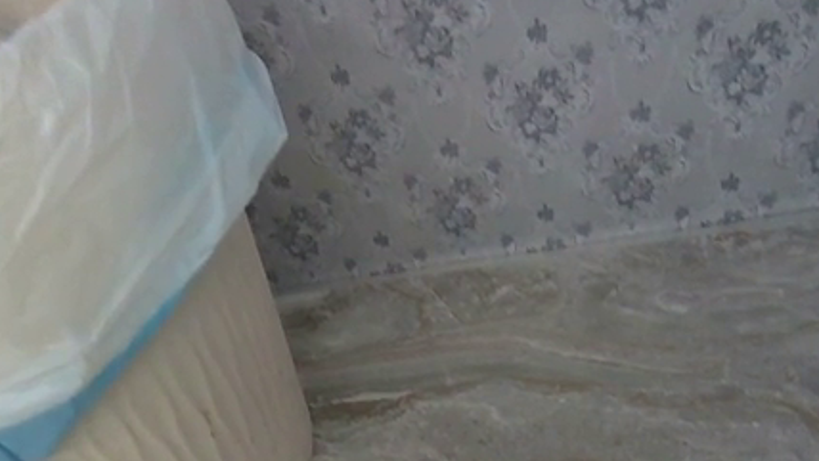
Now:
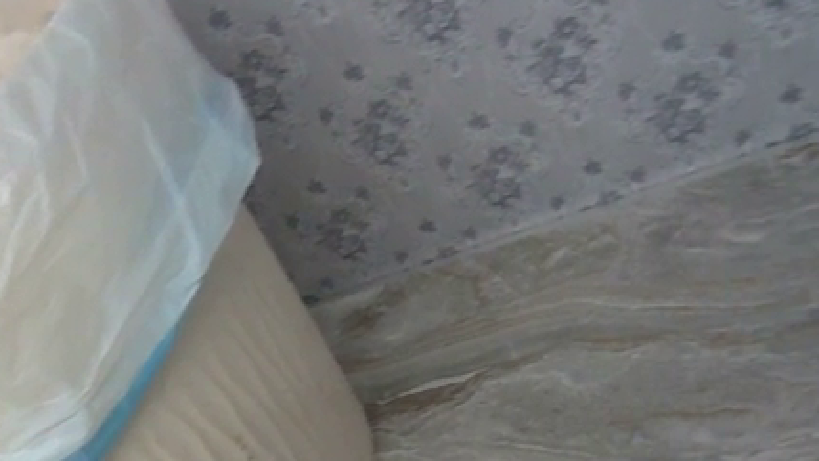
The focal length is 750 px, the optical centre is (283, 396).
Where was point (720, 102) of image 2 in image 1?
[669, 177]
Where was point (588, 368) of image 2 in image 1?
[516, 405]
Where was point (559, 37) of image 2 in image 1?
[540, 85]
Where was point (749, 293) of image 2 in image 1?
[670, 360]
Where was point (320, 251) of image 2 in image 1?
[272, 245]
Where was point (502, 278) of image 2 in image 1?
[446, 304]
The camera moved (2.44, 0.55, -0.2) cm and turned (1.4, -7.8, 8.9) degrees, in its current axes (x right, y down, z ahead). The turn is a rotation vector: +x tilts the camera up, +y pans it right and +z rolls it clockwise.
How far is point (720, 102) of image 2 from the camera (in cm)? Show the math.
Match in image 1: (669, 177)
Lens distortion: small
Without the rotation = (669, 177) rotated by (-1.4, 7.8, -8.9) degrees = (763, 110)
Parallax in x = 763 − 720 = 43 px
Pixels from centre = 763 − 283 = 480 px
Depth = (focal length × move right − pixels from centre × move ahead) ÷ parallax = (750 × 2.44 − 480 × (-0.2)) ÷ 43 = (1830 − (-96)) ÷ 43 = 1926 ÷ 43 = 44.8 cm
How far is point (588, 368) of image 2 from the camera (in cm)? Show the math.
Match in image 1: (516, 405)
Lens distortion: small
Without the rotation = (516, 405) rotated by (-1.4, 7.8, -8.9) degrees = (633, 378)
Parallax in x = 633 − 588 = 45 px
Pixels from centre = 633 − 283 = 350 px
Depth = (focal length × move right − pixels from centre × move ahead) ÷ parallax = (750 × 2.44 − 350 × (-0.2)) ÷ 45 = (1830 − (-70)) ÷ 45 = 1900 ÷ 45 = 42.2 cm
